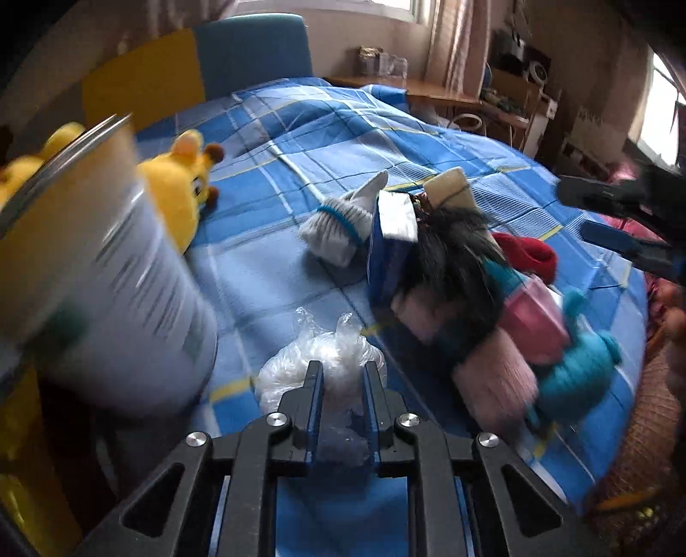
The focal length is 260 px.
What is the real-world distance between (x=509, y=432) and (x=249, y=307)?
0.718ft

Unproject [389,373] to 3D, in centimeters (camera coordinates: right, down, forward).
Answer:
(3.3, 5.1, 17.3)

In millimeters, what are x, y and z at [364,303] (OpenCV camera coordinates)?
(19, 4, 207)

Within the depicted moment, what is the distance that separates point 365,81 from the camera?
787 mm

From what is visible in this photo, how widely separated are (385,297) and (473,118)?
1031 millimetres

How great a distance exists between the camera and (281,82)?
1.796 ft

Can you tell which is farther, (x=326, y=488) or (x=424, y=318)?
(x=424, y=318)

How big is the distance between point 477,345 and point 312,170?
0.299 m

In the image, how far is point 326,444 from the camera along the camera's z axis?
124mm

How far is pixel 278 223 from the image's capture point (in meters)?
0.261

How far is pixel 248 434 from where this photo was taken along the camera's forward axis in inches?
2.68

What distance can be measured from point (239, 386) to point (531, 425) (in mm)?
215

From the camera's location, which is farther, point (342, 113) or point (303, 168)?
point (342, 113)

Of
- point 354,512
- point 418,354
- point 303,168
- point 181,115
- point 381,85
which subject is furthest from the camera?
point 381,85

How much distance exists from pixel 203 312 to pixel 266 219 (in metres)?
0.137

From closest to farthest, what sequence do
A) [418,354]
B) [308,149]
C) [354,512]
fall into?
[354,512] < [418,354] < [308,149]

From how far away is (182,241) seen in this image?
196 mm

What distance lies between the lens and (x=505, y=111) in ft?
3.286

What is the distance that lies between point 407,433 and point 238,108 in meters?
0.664

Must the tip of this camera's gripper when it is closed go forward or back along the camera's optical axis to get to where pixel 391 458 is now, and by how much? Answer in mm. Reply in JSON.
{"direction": "back", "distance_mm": 65}

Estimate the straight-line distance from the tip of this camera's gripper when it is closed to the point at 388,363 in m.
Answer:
0.058

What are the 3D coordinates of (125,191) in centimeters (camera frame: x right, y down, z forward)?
(-8.9, -4.4, 7.5)

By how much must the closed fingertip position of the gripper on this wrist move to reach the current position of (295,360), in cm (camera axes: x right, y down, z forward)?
(-2.3, -0.3, 0.1)

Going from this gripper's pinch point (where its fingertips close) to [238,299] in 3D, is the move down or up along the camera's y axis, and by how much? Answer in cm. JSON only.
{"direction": "up", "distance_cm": 3.4}

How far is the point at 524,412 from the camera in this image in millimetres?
119

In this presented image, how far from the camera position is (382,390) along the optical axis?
0.318 feet

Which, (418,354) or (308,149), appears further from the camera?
(308,149)
